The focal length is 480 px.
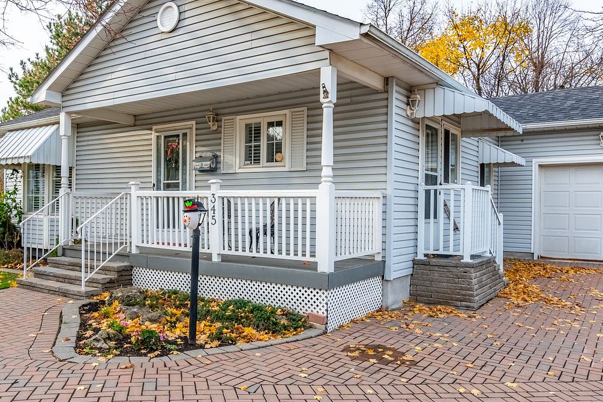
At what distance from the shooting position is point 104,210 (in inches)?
326

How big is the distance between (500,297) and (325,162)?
467 cm

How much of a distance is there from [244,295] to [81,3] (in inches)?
228

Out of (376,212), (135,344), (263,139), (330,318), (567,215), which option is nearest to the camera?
(135,344)

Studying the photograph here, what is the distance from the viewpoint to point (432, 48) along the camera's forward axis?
2563 cm

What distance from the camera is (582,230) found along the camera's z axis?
13547mm

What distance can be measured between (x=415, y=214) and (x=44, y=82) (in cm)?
786

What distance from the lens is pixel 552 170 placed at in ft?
45.7

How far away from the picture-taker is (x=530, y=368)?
18.3 ft

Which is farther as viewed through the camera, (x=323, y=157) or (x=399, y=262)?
(x=399, y=262)

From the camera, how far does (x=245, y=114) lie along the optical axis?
9.37 metres

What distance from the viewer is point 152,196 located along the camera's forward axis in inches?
322

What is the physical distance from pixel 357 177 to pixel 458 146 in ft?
11.4

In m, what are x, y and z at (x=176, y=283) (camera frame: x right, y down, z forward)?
(-2.17, 1.41, 8.00)

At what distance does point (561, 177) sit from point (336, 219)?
29.8 ft

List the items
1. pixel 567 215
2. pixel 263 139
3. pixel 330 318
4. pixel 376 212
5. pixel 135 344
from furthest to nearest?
1. pixel 567 215
2. pixel 263 139
3. pixel 376 212
4. pixel 330 318
5. pixel 135 344

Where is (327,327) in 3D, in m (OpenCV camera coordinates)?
(0.31, 1.71, 6.56)

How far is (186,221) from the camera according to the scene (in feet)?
20.4

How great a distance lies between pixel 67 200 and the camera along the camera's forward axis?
931 cm

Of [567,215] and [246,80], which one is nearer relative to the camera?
[246,80]

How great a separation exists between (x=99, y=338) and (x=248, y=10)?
17.3ft

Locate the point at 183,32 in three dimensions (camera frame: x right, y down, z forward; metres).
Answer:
(-2.07, -2.91, 8.27)

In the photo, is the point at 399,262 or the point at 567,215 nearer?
the point at 399,262
